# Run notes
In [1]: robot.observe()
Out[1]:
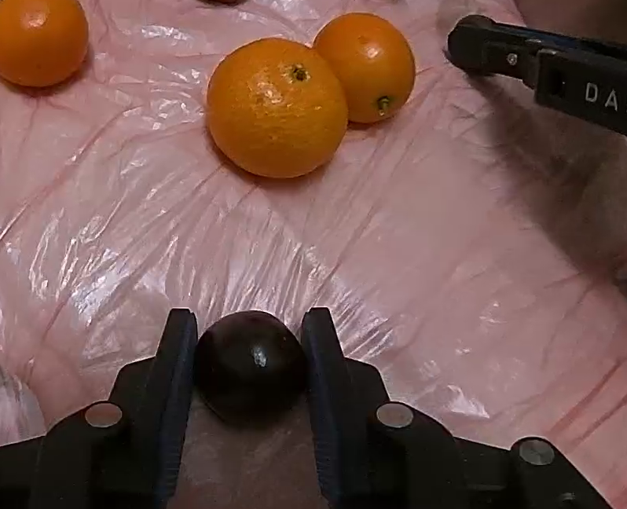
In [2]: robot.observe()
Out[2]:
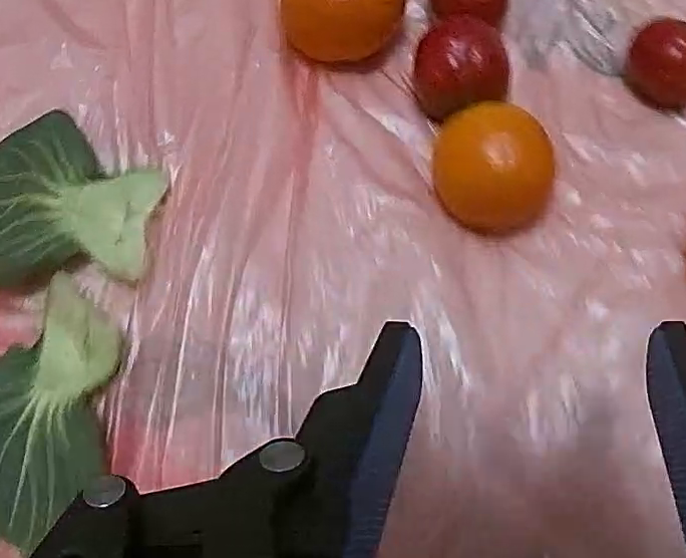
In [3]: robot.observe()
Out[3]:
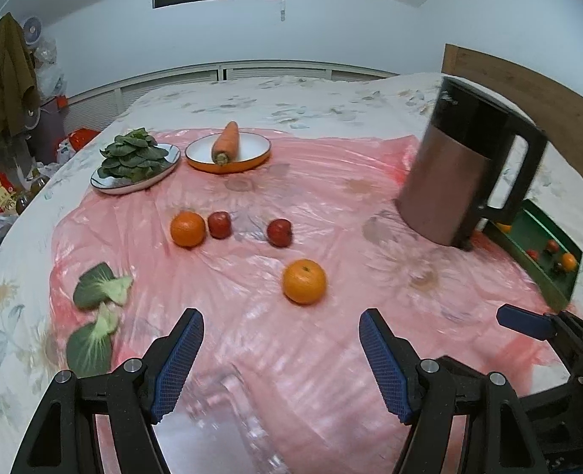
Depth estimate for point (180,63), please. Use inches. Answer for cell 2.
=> about 8.0 inches
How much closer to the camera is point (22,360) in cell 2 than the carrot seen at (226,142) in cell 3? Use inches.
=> 10.4 inches
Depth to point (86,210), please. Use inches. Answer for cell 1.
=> about 5.0 inches
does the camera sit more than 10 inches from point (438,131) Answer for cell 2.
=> no
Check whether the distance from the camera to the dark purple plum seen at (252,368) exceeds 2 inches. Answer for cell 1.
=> yes
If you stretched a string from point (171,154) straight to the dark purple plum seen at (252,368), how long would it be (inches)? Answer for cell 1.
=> about 2.9 inches
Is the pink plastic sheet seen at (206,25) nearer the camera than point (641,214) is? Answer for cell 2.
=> no
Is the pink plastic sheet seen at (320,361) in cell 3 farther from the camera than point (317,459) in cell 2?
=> yes
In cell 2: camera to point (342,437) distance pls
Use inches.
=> about 3.6 inches
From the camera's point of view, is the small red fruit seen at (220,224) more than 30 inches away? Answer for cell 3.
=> no
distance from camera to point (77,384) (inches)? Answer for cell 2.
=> about 6.6 inches
